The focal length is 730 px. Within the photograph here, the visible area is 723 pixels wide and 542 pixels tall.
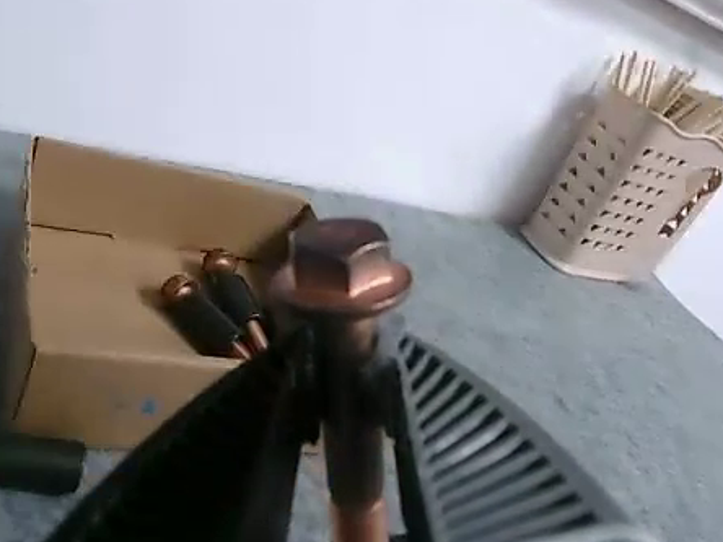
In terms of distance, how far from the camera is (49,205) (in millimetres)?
384

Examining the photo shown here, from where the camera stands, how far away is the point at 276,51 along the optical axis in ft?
1.662

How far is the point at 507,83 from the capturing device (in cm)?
61.7

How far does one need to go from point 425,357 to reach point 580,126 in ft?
2.053

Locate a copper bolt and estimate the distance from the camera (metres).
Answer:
(341, 274), 0.116 metres

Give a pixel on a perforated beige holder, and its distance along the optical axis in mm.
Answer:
(639, 181), 665 mm

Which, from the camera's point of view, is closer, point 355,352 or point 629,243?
point 355,352

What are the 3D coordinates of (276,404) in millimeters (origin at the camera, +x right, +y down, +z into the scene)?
(-12, 19, 107)

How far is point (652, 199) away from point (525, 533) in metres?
0.668

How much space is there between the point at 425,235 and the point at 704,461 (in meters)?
0.265

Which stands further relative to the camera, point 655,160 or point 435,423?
point 655,160

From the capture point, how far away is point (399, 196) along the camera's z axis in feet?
2.102

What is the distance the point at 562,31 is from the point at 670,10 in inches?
4.64

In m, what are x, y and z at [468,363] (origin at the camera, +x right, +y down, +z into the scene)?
(0.069, 0.060, 0.474)

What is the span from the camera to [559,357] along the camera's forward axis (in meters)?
0.541

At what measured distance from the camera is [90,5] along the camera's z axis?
1.429ft

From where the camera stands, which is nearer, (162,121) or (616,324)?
(162,121)

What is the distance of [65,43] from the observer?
0.443 metres

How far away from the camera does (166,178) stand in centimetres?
39.7
